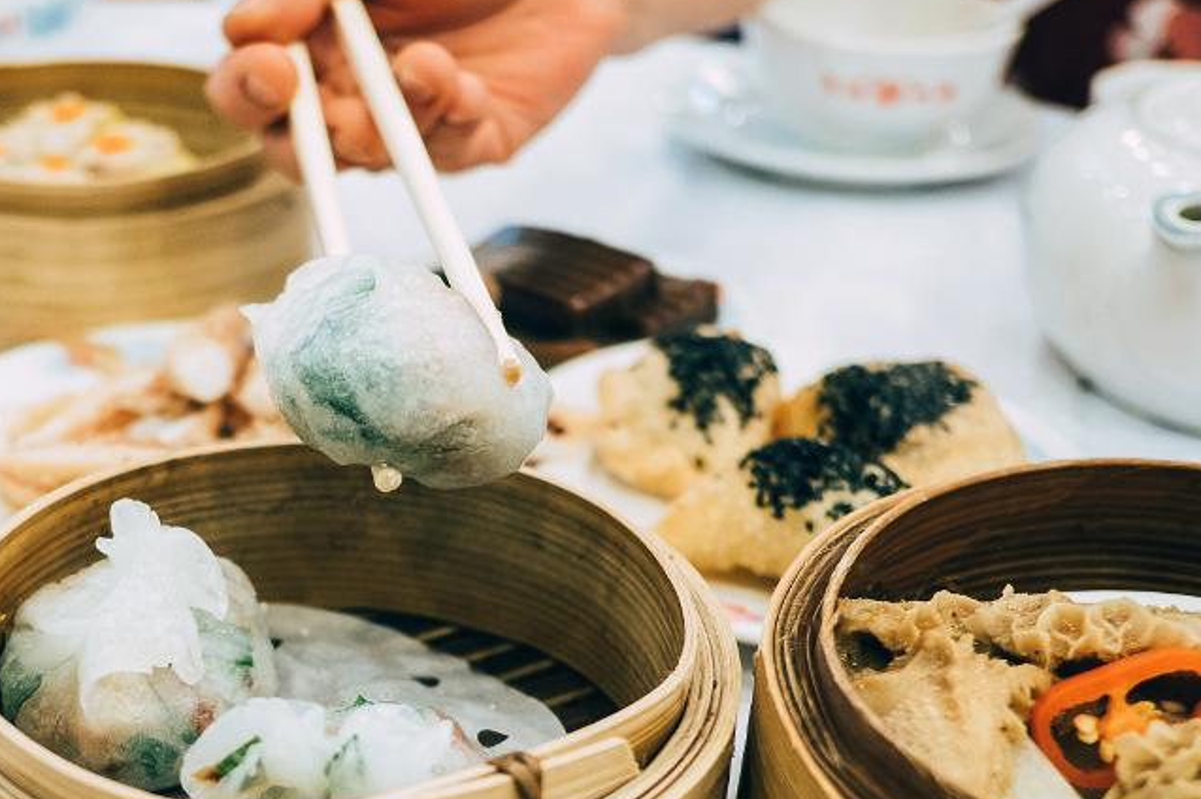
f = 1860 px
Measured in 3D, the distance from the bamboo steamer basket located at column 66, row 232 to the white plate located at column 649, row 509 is 22.2 centimetres.
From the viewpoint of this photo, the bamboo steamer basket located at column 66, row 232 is 62.9 centimetres away.
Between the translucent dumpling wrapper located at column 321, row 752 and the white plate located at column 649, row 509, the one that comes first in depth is the translucent dumpling wrapper.
